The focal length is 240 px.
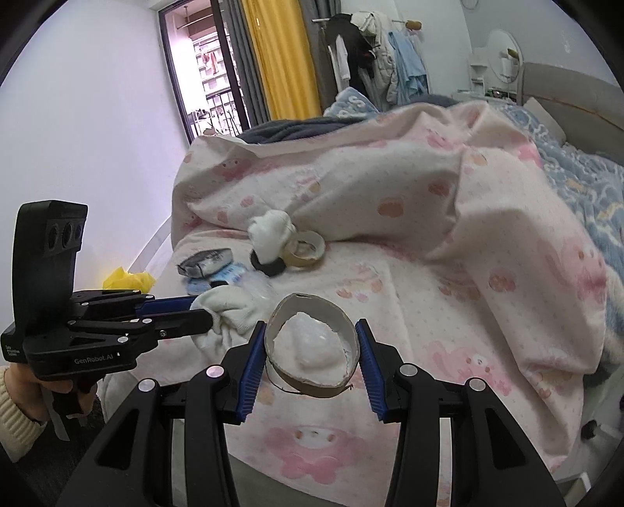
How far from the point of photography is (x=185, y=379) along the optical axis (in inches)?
7.23

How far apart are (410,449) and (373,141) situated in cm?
32.6

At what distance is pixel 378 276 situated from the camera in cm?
24.1

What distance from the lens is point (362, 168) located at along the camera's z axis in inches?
10.16

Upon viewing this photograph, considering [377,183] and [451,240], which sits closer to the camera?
[451,240]

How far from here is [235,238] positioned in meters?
0.391

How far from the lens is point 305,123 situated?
16.41 inches

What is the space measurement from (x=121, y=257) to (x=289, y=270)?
1.363 metres

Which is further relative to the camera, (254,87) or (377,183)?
(254,87)

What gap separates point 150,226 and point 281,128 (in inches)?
58.47

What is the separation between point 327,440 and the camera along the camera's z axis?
135 millimetres

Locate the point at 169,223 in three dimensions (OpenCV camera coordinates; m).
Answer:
(-1.124, -0.312, 1.652)

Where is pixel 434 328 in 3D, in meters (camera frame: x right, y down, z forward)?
(0.113, 0.061, 0.194)

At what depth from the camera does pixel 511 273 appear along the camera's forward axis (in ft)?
0.485

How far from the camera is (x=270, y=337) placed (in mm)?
112

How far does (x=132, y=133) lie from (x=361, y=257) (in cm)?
186.3

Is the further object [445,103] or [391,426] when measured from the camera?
[445,103]

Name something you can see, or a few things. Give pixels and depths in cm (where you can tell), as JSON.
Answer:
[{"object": "clothes rack", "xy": [371, 51]}, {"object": "yellow bag", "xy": [129, 279], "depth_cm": 93.5}, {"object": "cardboard tape core", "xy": [310, 353], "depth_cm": 18.2}, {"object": "rumpled pink quilt", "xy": [390, 187], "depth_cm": 24.8}]
